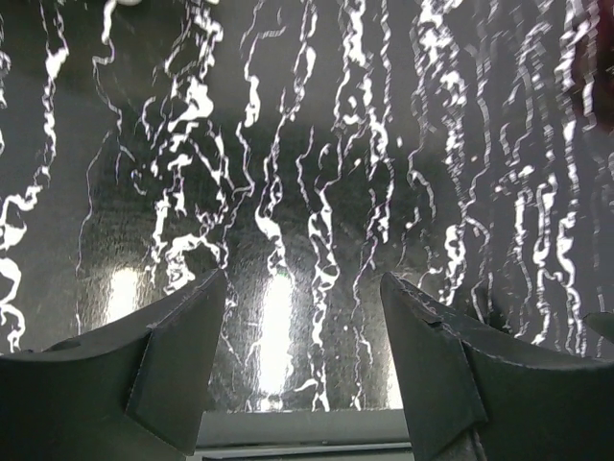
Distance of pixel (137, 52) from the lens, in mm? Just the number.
352

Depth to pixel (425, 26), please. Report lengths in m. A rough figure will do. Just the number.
0.45

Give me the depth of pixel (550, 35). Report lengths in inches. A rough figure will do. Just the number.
20

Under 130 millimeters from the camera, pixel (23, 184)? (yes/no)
no

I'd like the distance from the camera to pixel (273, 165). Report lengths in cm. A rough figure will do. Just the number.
38

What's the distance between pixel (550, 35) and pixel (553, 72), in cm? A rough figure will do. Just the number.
5

